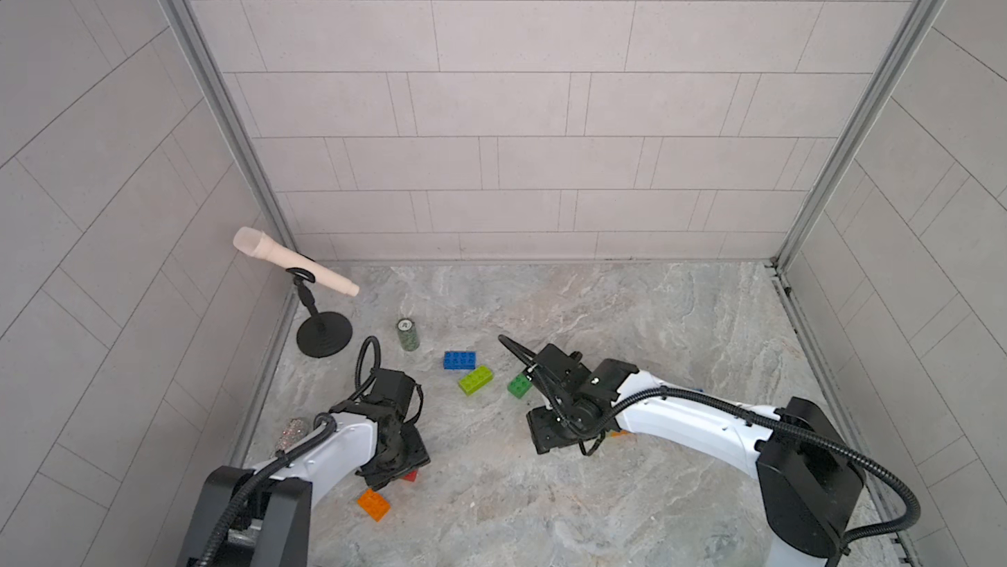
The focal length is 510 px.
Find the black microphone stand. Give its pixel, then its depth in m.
(324, 335), 1.057 m
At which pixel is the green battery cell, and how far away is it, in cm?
(406, 328), 101.1 cm
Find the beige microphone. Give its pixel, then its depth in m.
(255, 242), 0.843 m
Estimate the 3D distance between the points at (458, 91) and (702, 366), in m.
0.710
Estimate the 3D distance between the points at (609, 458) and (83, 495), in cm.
75.7
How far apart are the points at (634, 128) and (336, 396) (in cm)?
77.2
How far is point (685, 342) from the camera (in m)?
1.070
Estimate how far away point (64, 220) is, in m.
0.637
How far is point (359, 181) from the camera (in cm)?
108.0
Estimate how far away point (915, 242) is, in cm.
85.0
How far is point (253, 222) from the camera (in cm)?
106.1
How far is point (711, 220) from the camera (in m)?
1.156
